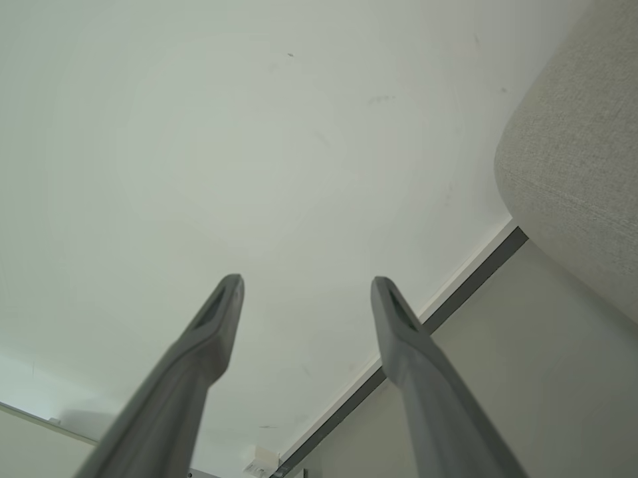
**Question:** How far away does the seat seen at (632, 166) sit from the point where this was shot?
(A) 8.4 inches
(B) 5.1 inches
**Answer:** A

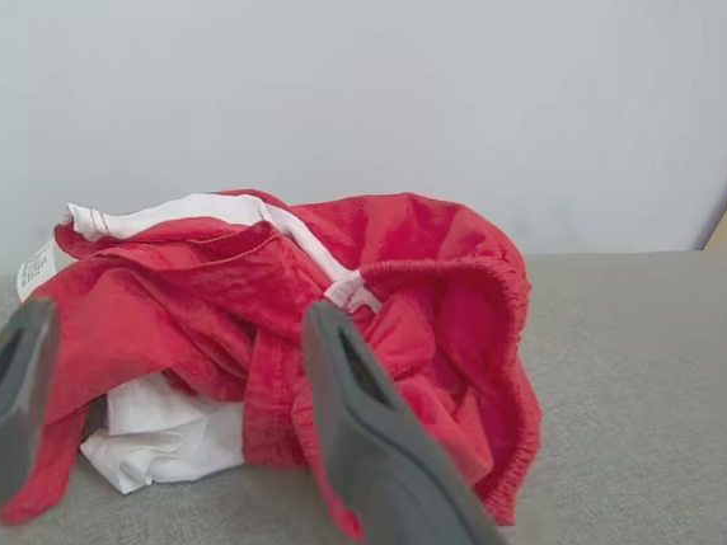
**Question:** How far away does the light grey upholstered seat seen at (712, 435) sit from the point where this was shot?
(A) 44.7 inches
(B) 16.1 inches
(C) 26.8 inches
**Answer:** B

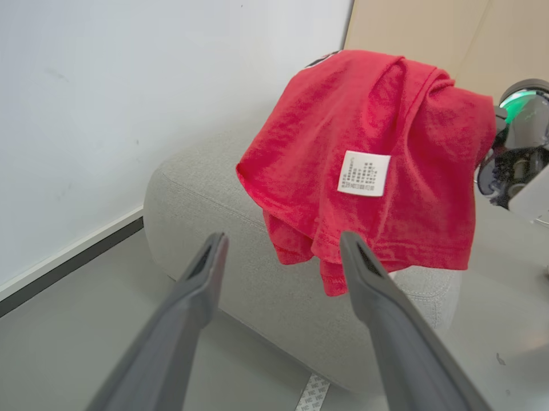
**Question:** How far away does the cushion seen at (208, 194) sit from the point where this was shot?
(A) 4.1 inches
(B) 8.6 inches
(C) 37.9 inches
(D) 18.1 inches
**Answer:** D

